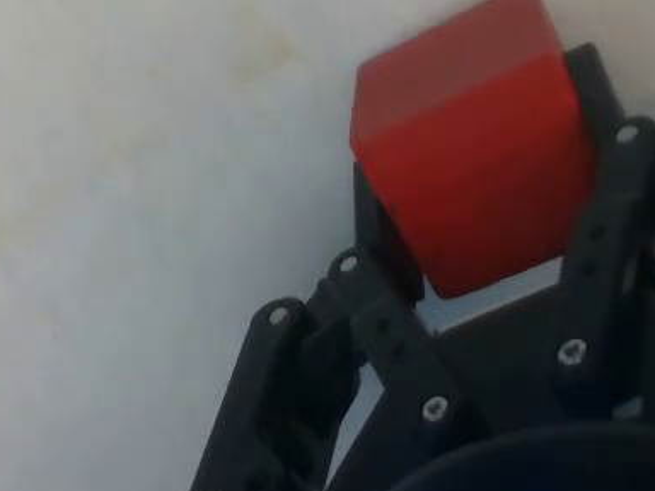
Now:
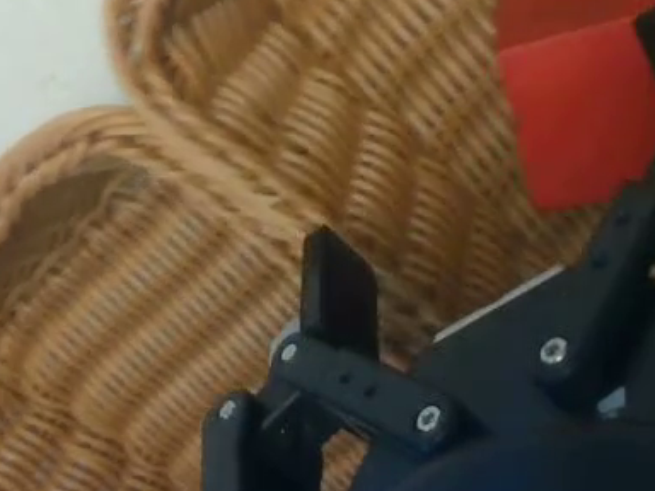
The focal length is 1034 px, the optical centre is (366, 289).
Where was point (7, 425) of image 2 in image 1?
out of view
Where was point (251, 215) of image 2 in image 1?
out of view
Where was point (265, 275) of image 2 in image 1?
out of view
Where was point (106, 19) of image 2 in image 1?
out of view
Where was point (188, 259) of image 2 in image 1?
out of view
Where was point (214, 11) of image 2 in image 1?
out of view
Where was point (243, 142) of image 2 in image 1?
out of view
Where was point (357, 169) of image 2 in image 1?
out of view
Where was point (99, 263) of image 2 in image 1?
out of view
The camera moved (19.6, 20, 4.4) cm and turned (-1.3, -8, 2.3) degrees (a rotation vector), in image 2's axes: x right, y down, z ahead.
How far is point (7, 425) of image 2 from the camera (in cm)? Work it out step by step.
In image 1: out of view, so can't triangulate
Depth ≈ 41.7 cm
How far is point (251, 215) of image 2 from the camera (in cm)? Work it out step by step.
In image 1: out of view, so can't triangulate
Depth ≈ 30.6 cm
